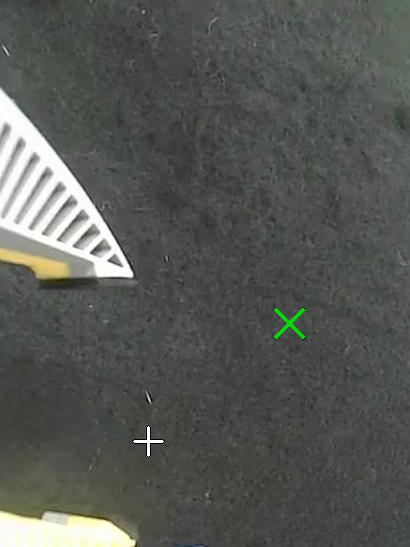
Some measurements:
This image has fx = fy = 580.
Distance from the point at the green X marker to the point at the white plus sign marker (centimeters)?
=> 7.4
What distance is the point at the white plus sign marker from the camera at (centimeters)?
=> 18.8
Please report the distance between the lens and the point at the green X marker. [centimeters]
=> 22.6
